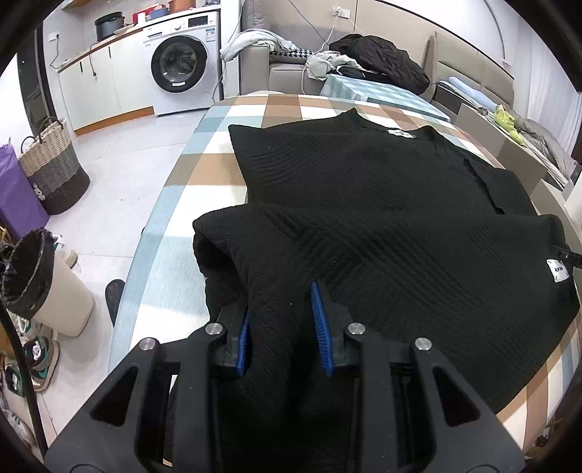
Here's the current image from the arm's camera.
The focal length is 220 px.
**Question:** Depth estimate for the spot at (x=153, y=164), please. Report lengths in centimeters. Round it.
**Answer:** 104 centimeters

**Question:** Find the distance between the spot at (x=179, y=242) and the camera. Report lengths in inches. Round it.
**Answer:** 6 inches

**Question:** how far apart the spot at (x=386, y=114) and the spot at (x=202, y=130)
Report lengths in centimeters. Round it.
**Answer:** 36 centimeters

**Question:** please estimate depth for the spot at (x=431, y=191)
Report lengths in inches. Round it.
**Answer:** 8 inches

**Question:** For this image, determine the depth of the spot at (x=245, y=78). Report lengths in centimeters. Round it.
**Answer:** 124 centimeters

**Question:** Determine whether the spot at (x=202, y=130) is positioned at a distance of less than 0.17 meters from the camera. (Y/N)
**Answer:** N

